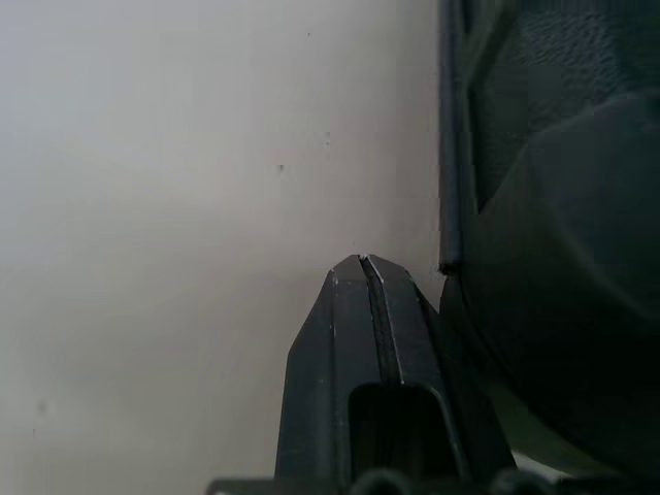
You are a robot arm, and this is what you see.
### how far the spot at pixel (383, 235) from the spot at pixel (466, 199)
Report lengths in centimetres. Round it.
3 cm.

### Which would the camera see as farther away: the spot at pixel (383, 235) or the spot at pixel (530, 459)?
The spot at pixel (383, 235).

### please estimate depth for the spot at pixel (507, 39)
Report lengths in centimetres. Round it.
7 cm.

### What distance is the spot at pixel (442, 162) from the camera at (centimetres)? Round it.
9 cm.

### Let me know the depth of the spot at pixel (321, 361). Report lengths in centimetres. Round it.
6 cm.

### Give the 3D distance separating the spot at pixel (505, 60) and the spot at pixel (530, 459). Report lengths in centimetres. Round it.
8 cm.

